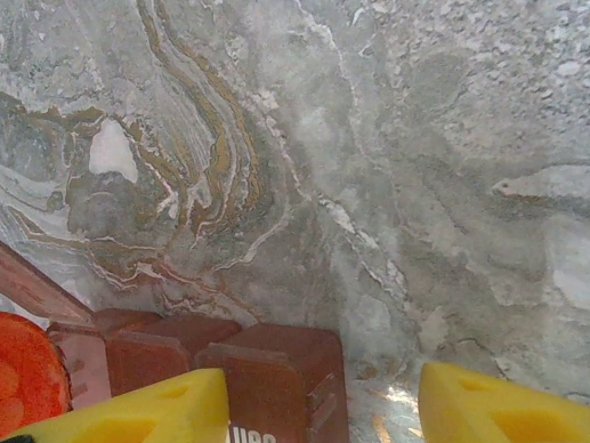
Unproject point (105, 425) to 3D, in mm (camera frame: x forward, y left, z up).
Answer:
(73, 30, -33)

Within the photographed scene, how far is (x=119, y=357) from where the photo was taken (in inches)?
4.44

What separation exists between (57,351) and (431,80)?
0.11 m

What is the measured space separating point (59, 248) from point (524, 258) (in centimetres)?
14.5

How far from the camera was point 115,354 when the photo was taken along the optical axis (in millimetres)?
113

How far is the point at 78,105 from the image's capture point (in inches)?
5.60

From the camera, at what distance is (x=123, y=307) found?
0.473ft

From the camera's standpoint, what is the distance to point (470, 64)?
8.4 cm

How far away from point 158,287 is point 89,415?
0.06 m

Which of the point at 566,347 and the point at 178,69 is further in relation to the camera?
the point at 178,69

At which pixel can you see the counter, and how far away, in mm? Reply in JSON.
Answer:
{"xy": [466, 115], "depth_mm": 86}

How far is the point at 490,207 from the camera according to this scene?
0.282 ft

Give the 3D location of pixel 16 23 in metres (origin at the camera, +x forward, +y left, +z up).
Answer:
(0.153, 0.093, 0.066)

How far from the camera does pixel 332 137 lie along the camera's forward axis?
101 mm

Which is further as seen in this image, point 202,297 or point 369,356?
point 202,297

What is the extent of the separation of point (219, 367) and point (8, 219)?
0.399ft

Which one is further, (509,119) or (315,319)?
(315,319)

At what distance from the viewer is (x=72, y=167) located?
148 mm
